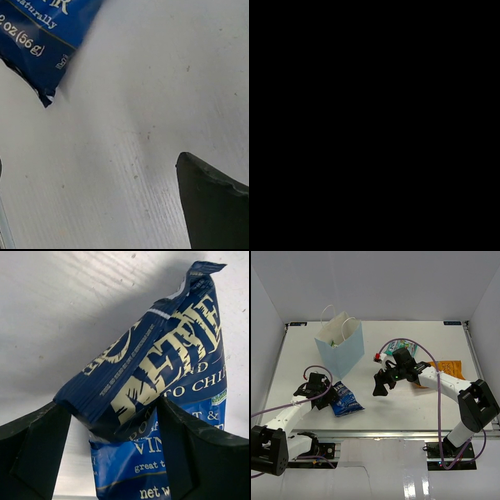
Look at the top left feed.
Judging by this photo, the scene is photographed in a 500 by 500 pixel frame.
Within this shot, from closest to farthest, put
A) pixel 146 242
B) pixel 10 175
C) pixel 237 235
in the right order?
pixel 237 235 < pixel 146 242 < pixel 10 175

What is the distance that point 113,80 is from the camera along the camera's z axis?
257 millimetres

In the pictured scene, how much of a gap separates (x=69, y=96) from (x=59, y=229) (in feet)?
0.373

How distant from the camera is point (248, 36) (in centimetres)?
22.3

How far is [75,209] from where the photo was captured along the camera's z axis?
269 millimetres

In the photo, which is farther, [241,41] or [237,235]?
[241,41]

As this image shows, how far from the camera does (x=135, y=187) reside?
25.1 cm

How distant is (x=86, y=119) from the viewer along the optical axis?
26.5cm

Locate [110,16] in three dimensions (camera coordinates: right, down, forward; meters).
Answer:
(-0.011, -0.086, 0.257)

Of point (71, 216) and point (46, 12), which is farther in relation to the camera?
point (71, 216)

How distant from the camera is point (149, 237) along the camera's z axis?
0.812 feet

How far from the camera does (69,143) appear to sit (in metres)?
0.271

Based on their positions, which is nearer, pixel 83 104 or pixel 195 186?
pixel 195 186

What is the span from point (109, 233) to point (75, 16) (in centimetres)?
16.9

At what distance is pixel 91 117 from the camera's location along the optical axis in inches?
10.38

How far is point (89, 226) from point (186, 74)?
0.143 m

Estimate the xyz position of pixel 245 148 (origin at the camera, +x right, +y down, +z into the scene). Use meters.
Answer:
(0.081, 0.016, 0.225)

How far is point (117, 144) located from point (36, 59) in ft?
0.293

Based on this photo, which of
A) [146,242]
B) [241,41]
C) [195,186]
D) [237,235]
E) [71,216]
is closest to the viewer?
[237,235]

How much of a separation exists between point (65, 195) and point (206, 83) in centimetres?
14.5

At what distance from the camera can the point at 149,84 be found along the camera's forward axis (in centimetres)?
24.7

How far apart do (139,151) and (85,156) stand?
0.155 feet

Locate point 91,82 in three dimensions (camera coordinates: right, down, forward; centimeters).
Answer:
(-2.7, -3.4, 26.3)
